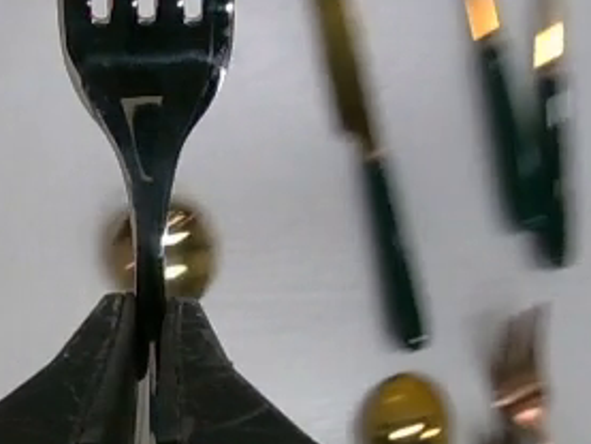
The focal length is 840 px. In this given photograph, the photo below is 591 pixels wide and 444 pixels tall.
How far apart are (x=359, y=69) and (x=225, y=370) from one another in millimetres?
248

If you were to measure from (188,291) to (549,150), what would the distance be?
0.168 meters

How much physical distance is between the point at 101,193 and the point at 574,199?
0.691 ft

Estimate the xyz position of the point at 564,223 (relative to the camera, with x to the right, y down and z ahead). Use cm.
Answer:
(11.4, 0.0, 37.6)

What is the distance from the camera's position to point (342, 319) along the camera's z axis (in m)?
0.345

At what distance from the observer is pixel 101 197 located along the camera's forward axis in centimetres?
30.1

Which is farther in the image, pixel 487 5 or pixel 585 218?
pixel 585 218

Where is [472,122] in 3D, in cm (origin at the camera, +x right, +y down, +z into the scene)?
(7.3, -4.1, 36.1)

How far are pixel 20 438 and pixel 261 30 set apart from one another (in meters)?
0.257

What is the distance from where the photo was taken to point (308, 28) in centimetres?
32.8

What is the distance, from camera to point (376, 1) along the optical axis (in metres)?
0.338

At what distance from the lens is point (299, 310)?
0.337 metres

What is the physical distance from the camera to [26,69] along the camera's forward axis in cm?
28.6

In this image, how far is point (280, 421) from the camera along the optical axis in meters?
0.090

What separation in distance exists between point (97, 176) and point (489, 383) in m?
0.194

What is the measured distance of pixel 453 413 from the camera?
370 millimetres

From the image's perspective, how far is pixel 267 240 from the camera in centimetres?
32.9

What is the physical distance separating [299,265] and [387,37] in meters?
0.098

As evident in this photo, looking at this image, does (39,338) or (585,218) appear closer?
(39,338)

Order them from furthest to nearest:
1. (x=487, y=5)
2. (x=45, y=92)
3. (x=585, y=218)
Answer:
(x=585, y=218)
(x=487, y=5)
(x=45, y=92)

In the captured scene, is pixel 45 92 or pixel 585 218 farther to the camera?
pixel 585 218

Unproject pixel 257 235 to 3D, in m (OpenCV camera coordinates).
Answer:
(-0.016, 0.005, 0.327)

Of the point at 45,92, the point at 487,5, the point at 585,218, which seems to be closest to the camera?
the point at 45,92
